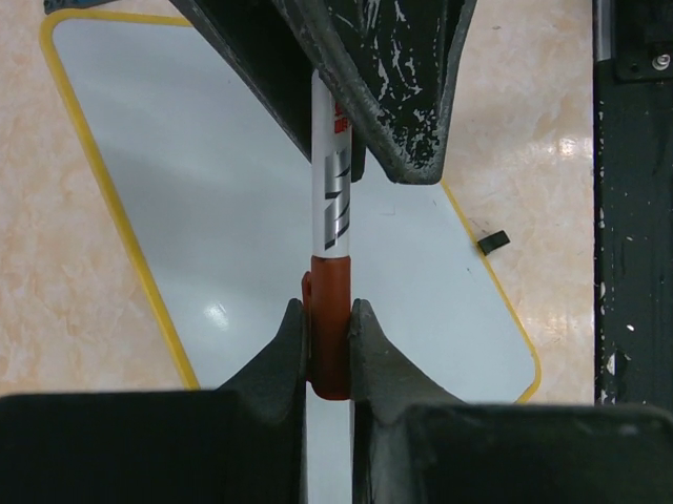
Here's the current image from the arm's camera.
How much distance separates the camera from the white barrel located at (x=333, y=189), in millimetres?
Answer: It's roughly 116 mm from the lens.
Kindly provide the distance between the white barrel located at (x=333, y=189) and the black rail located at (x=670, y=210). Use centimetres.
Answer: I'd say 40.5 cm.
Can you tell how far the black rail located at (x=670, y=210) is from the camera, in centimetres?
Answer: It's 39.5 cm away.
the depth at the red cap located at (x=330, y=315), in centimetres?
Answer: That's 12.2 cm.
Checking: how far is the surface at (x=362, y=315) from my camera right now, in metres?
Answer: Close to 0.124 m.
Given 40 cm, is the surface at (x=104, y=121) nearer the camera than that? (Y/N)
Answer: Y
